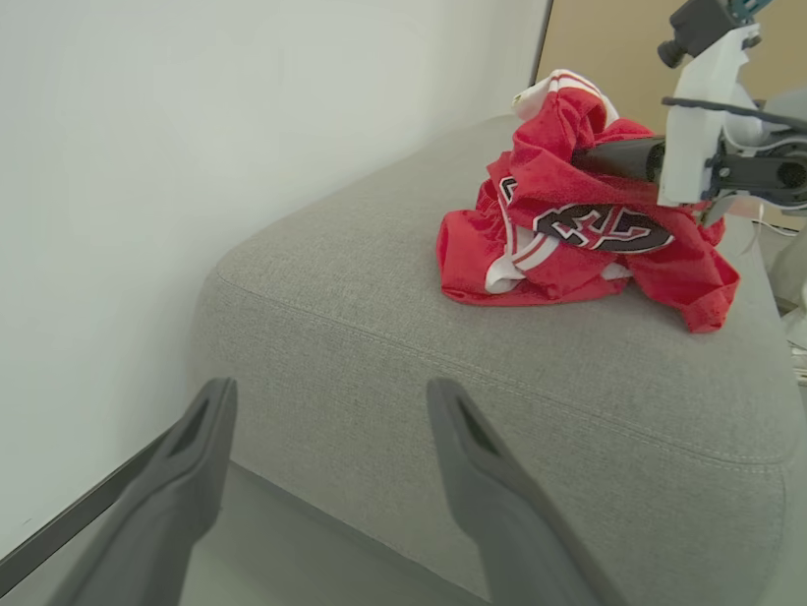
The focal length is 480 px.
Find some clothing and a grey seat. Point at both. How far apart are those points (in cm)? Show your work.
Clothing: at (566, 230), depth ≈ 34.6 cm
Grey seat: at (645, 414), depth ≈ 31.0 cm
Gap across the image ≈ 13.1 cm
Depth gap = 34.6 - 31.0 = 3.6 cm
Distance = sqrt(gap across the image^2 + depth gap^2) = sqrt(13.1^2 + 3.6^2) = 13.6 cm
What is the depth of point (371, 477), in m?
0.41
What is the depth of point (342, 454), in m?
0.42
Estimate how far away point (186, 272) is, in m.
0.58
